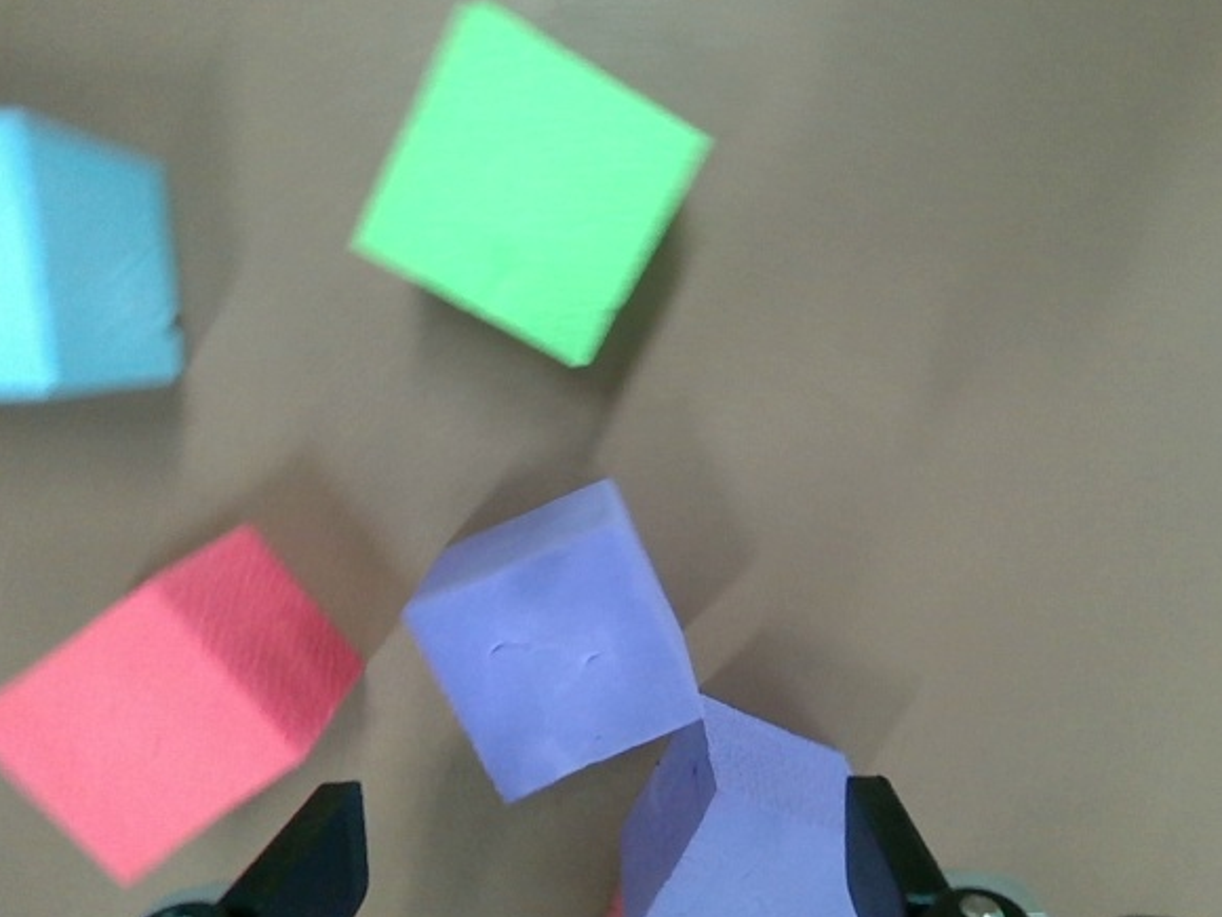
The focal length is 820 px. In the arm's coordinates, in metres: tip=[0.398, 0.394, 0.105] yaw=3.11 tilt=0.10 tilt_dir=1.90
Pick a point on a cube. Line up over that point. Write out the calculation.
Cube: pixel (531, 186)
Going straight down, the gripper lands at: (609, 694)
Offset right in the image ≈ -0.015 m
Offset up in the image ≈ 0.123 m
Image right, in the arm's axes = (cos(yaw), sin(yaw)) = (cos(3.11), sin(3.11)) = (-1.000, 0.032)
Image up, in the arm's axes = (-sin(yaw), cos(yaw)) = (-0.032, -1.000)
Move = offset right · image right + offset up · image up = -0.015 · (-1.000, 0.032) + 0.123 · (-0.032, -1.000) = (0.011, -0.123) m
Goal = tip + move = (0.398, 0.394) + (0.011, -0.123) = (0.409, 0.271) m
Length of the move = √(0.011² + (-0.123)²) = 0.123 m
Already lined up (within 0.02 m)? 0.123 ≥ 0.02, so no
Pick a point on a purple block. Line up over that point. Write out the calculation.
Purple block: pixel (544, 629)
Going straight down, the gripper lands at: (609, 694)
Offset right in the image ≈ -0.016 m
Offset up in the image ≈ 0.019 m
Image right, in the arm's axes = (cos(yaw), sin(yaw)) = (cos(3.11), sin(3.11)) = (-1.000, 0.032)
Image up, in the arm's axes = (-sin(yaw), cos(yaw)) = (-0.032, -1.000)
Move = offset right · image right + offset up · image up = -0.016 · (-1.000, 0.032) + 0.019 · (-0.032, -1.000) = (0.015, -0.020) m
Goal = tip + move = (0.398, 0.394) + (0.015, -0.020) = (0.413, 0.374) m
Length of the move = √(0.015² + (-0.020)²) = 0.025 m
Already lined up (within 0.02 m)? 0.025 ≥ 0.02, so no
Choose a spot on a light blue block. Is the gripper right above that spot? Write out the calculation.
Light blue block: pixel (76, 232)
Going straight down, the gripper lands at: (609, 694)
Offset right in the image ≈ -0.129 m
Offset up in the image ≈ 0.115 m
Image right, in the arm's axes = (cos(yaw), sin(yaw)) = (cos(3.11), sin(3.11)) = (-1.000, 0.032)
Image up, in the arm's axes = (-sin(yaw), cos(yaw)) = (-0.032, -1.000)
Move = offset right · image right + offset up · image up = -0.129 · (-1.000, 0.032) + 0.115 · (-0.032, -1.000) = (0.125, -0.119) m
Goal = tip + move = (0.398, 0.394) + (0.125, -0.119) = (0.523, 0.275) m
Length of the move = √(0.125² + (-0.119)²) = 0.173 m
Lined up (within 0.02 m)? 0.173 ≥ 0.02, so no
